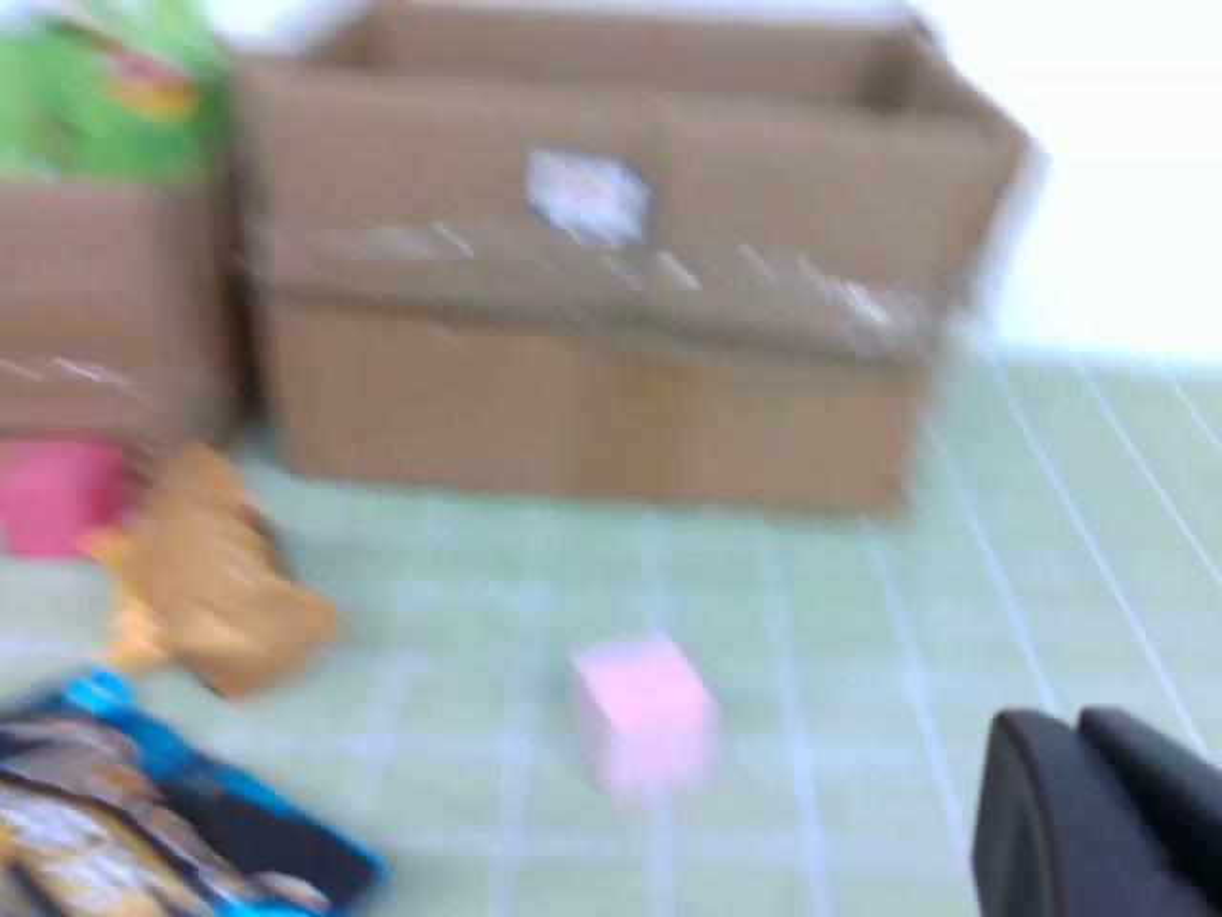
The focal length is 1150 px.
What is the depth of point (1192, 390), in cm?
68.2
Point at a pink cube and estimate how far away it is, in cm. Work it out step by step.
Position in the image: (644, 713)
Edges: (579, 733), (709, 694)
Span in the image = sqrt((709 - 579)**2 + (733 - 694)**2) = 136 px
True span ~ 4.6 cm
Distance from the camera = focal length * true span / span in the image = 1150 * 4.6 / 136 = 38.9 cm
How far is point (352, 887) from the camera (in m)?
0.326
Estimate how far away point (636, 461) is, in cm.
51.4
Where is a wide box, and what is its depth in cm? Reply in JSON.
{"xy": [611, 383], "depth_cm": 48.8}
